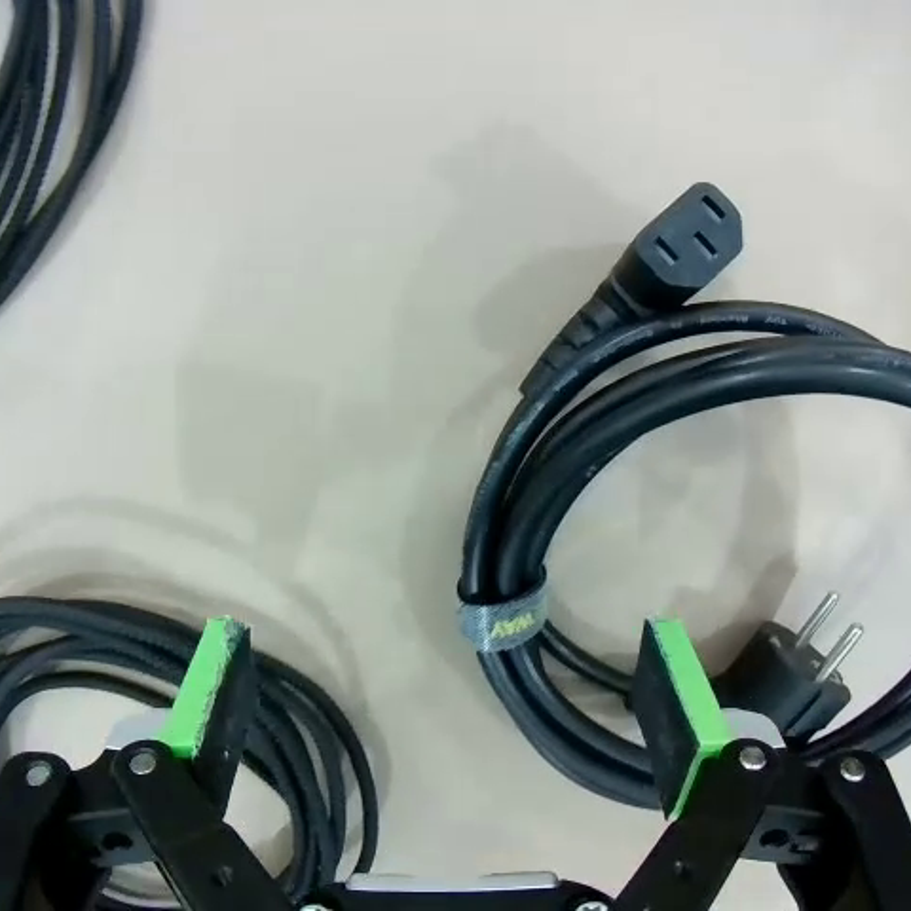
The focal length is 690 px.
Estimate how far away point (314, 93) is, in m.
0.14
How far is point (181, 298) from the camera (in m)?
0.15
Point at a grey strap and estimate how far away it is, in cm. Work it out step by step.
Pixel: (498, 627)
Endpoints: (463, 632), (545, 607)
Apparent span = √((545 - 463)² + (632 - 607)²) = 86 px
True span ≈ 1.9 cm
Depth = focal length × true span / apparent span = 690 × 1.9 / 86 = 15.2 cm
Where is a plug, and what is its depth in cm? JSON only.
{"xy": [780, 678], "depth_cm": 15.8}
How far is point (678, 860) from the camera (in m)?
0.07
